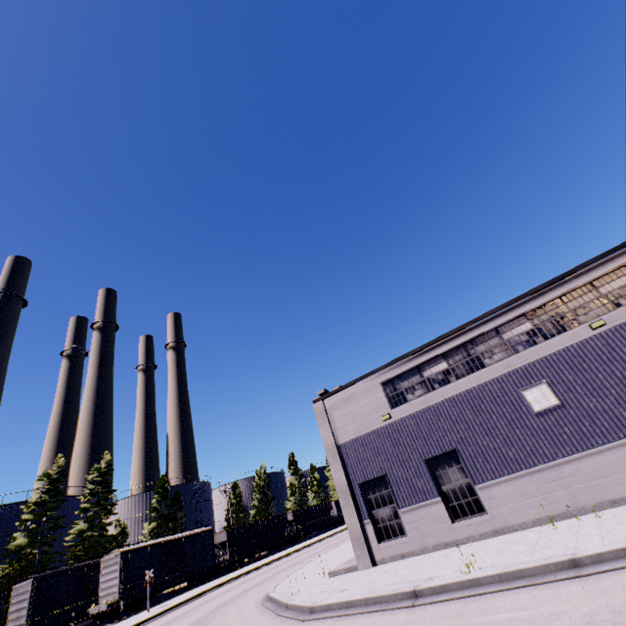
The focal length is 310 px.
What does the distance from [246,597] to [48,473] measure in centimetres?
2925

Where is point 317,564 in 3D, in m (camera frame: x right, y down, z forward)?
(0.28, 16.13, 20.05)

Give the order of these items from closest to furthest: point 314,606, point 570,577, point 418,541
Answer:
1. point 570,577
2. point 314,606
3. point 418,541

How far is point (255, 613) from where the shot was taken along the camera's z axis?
45.9ft

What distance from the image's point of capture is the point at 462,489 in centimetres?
1308

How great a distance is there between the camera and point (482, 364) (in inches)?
556

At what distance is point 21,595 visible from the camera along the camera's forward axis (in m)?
26.2

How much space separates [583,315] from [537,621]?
11125 mm

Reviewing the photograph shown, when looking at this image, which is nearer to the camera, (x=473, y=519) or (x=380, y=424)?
(x=473, y=519)

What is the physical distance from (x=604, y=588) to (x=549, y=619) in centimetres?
153

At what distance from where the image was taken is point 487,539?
39.2ft

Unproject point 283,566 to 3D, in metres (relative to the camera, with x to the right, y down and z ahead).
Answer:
(-2.57, 21.87, 26.97)

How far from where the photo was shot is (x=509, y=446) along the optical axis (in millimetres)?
12547

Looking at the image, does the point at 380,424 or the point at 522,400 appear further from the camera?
the point at 380,424

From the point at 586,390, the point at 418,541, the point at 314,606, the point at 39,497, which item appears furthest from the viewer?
the point at 39,497

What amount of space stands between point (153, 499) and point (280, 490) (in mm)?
29104

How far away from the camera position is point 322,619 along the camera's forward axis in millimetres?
10125

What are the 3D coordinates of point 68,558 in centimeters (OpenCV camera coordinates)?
(-2692, 2714, 3453)

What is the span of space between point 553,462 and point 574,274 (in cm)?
763

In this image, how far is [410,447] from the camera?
47.8ft

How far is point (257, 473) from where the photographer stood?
63500 millimetres

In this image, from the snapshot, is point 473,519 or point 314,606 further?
point 473,519

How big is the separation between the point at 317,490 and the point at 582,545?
250 ft
